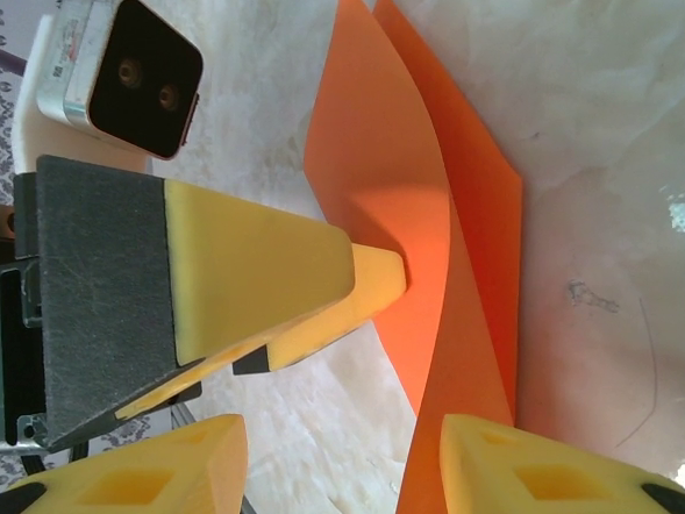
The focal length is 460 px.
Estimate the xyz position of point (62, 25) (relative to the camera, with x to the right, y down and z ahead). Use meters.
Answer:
(-0.080, -0.066, 0.129)

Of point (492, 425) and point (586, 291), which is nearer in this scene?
point (492, 425)

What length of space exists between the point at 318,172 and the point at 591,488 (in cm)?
17.3

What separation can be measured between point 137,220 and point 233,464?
48mm

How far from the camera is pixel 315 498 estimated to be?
0.26 meters

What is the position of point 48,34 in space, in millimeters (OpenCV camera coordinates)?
(-84, -64, 130)

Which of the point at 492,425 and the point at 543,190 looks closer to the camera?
the point at 492,425

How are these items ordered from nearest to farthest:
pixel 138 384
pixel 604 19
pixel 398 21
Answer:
pixel 138 384 → pixel 604 19 → pixel 398 21

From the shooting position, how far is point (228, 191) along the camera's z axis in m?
0.35

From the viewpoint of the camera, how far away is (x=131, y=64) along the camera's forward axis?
13.1 cm

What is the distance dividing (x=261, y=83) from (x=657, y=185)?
235 millimetres

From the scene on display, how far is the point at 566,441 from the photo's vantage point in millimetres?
120

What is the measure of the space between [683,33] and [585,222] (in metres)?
0.04

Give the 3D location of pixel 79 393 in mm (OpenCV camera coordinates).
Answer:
(-45, 24, 78)

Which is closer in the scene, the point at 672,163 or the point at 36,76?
the point at 672,163

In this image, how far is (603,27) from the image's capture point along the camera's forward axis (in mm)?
104

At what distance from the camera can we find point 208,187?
39.8cm

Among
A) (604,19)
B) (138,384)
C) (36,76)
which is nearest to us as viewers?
(138,384)

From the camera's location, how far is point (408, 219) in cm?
15.9

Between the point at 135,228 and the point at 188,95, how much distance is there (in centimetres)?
8.4

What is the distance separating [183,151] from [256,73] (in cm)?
21.8

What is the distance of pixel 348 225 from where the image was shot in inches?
7.61

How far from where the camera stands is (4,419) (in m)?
0.09
